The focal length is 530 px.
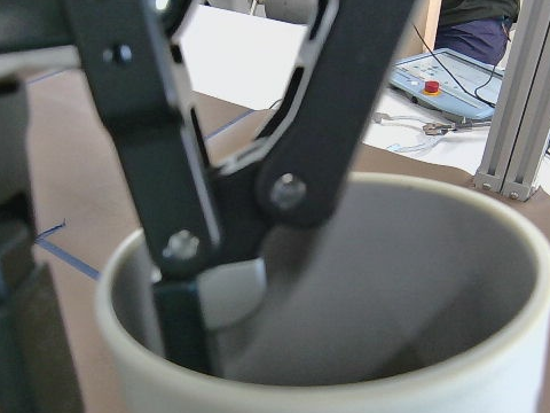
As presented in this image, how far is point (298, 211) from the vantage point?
0.10m

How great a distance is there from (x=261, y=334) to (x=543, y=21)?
19.86 inches

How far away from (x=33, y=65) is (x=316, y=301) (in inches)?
4.14

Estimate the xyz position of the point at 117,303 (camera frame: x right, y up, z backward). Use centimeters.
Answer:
(-3.3, -2.0, -11.2)

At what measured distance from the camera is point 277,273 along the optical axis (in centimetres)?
15.6

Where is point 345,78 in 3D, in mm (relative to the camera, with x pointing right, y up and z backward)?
(12, 21, -86)

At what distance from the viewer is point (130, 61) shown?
0.08 metres

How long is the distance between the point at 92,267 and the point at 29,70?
19.46 inches

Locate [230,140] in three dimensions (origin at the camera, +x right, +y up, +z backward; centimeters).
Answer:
(-6.4, 9.5, -76.5)

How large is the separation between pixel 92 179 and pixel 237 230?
636 mm

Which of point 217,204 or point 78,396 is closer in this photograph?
point 217,204

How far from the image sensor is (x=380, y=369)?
0.532ft

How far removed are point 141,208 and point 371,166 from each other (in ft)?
2.10

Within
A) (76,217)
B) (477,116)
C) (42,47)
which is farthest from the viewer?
(477,116)

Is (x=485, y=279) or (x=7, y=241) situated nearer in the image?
(x=7, y=241)

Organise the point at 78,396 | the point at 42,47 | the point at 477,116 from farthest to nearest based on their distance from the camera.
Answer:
the point at 477,116 → the point at 78,396 → the point at 42,47

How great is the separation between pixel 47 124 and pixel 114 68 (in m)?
0.81

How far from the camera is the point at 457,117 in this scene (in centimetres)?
99.3

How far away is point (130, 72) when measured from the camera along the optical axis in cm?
8.0

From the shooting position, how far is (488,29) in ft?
4.63

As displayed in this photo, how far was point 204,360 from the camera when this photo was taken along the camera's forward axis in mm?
102

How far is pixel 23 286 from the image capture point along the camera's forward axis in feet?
0.31

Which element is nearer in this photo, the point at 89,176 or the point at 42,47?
the point at 42,47
